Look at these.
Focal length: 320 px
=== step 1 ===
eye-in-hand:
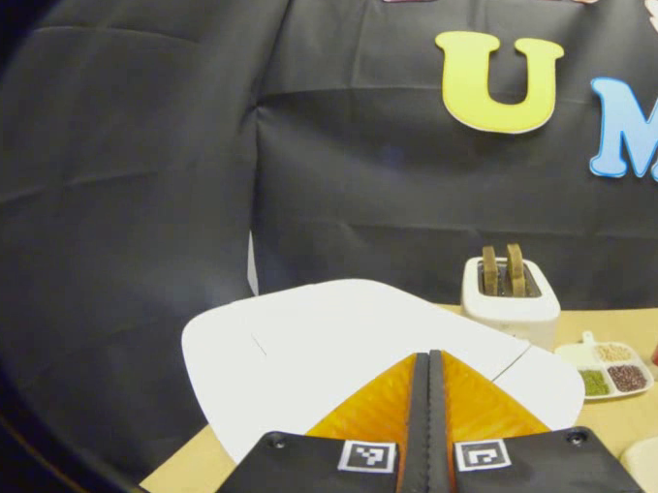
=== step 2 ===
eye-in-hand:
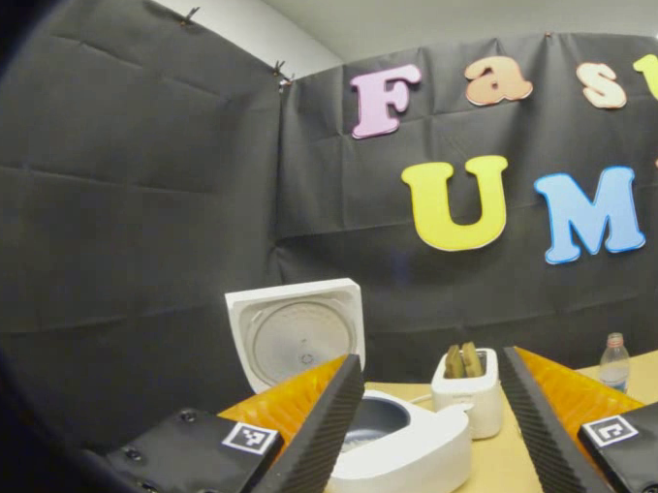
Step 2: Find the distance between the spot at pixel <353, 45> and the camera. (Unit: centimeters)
252 cm
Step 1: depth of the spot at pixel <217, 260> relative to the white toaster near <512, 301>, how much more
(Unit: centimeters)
53 cm
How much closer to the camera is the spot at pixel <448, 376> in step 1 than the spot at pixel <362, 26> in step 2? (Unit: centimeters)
208 cm
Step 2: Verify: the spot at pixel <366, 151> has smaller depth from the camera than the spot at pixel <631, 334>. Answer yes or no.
no
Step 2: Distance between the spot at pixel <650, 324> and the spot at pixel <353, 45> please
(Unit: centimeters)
338 cm
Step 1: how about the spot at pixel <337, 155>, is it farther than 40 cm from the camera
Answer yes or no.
yes
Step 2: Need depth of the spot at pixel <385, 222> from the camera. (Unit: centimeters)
101 cm
